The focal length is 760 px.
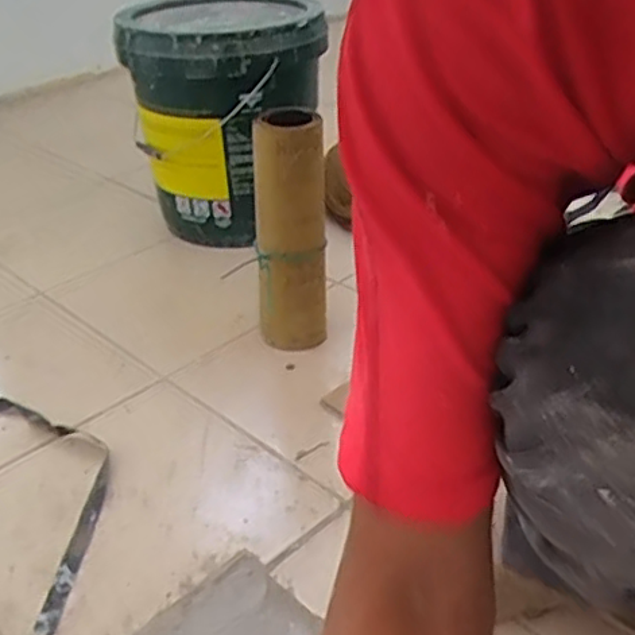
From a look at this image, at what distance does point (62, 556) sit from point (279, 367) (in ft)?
1.111

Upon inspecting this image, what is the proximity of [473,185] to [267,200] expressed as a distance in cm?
58.9

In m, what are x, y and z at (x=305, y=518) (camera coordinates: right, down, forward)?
(-0.011, 0.191, 0.716)

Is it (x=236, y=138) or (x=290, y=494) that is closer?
(x=290, y=494)

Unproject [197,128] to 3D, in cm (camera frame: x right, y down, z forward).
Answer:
(-17.1, -26.9, 108.4)

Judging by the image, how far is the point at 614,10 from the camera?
21.9 centimetres

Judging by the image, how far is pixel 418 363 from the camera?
273 millimetres

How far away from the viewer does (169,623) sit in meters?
0.624

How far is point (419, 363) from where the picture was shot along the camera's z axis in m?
0.273

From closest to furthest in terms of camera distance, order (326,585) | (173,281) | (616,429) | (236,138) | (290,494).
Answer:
(616,429), (326,585), (290,494), (236,138), (173,281)

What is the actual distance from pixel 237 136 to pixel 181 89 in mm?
114

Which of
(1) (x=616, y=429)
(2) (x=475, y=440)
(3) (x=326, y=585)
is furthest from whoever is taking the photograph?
(3) (x=326, y=585)

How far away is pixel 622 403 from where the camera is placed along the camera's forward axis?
8.20 inches

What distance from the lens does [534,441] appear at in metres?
0.235

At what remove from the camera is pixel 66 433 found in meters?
0.841

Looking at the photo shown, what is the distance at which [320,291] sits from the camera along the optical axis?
3.019 feet

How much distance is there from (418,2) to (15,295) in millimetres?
985

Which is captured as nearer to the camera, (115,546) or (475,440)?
(475,440)

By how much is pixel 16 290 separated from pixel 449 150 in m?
0.992

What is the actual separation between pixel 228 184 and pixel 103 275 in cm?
24.3

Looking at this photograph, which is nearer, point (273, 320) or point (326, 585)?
point (326, 585)

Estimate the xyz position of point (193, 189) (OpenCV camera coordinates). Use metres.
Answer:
(-0.187, -0.193, 1.143)

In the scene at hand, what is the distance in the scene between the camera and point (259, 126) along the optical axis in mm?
793
